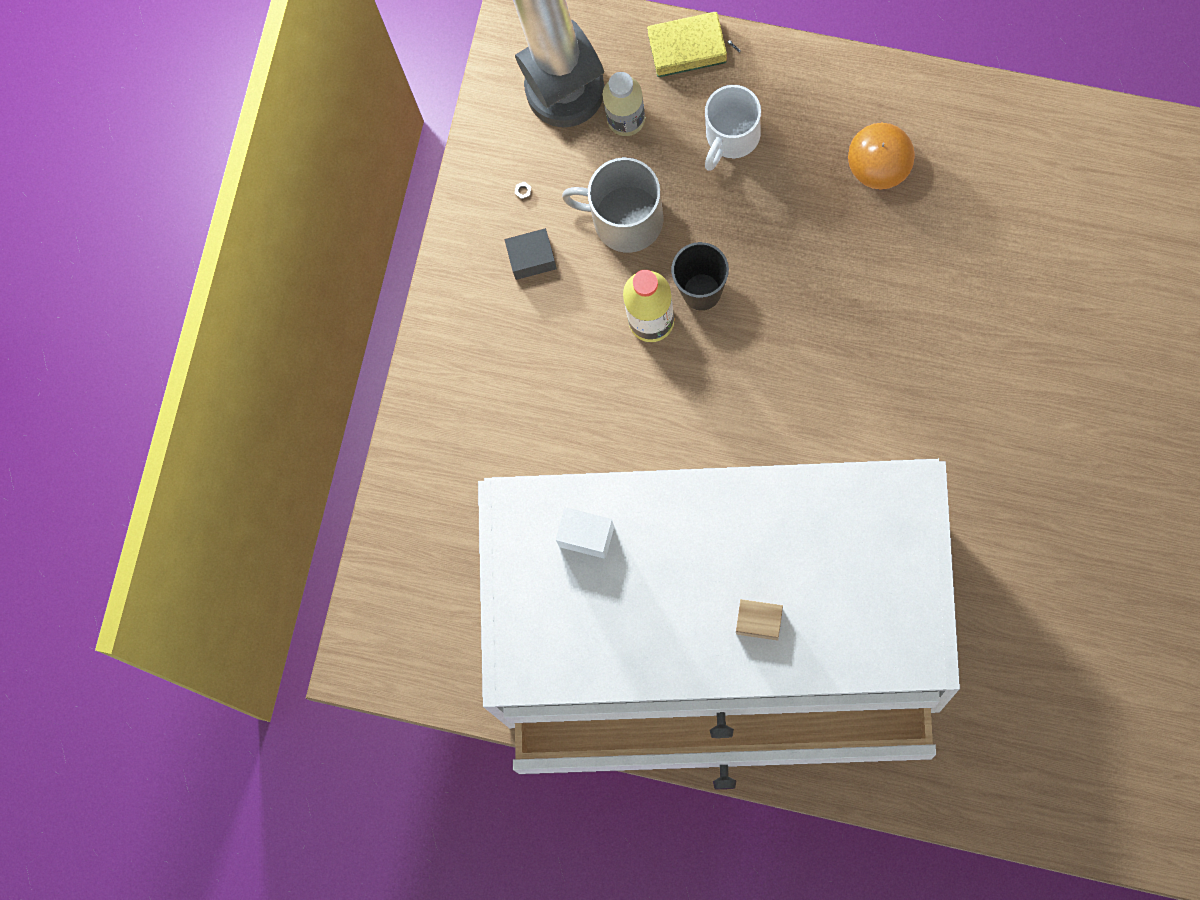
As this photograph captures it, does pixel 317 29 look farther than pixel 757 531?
Yes

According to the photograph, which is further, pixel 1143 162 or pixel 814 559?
pixel 1143 162

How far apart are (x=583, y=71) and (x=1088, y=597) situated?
90.8cm

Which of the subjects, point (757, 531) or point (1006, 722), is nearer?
point (757, 531)

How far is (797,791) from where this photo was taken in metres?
2.883

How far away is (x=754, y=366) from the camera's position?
299.3 centimetres

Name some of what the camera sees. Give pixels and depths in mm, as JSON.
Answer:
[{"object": "mug", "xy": [731, 123], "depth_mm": 3055}, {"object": "bottle", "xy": [624, 104], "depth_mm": 2965}]

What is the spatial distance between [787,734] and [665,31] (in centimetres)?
92.8

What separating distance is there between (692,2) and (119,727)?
1495mm

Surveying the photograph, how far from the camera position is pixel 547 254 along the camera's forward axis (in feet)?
9.837

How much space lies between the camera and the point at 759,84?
10.063 feet

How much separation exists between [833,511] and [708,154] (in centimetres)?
56.6

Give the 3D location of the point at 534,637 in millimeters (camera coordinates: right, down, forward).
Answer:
(-74, 211, 2649)

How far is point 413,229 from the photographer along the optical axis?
12.585 ft

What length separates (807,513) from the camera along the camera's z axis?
265.8 cm

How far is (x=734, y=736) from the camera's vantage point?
2.793 meters

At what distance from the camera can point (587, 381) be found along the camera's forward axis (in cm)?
300.3

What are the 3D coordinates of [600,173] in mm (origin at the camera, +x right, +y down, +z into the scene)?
(1, -347, 2952)
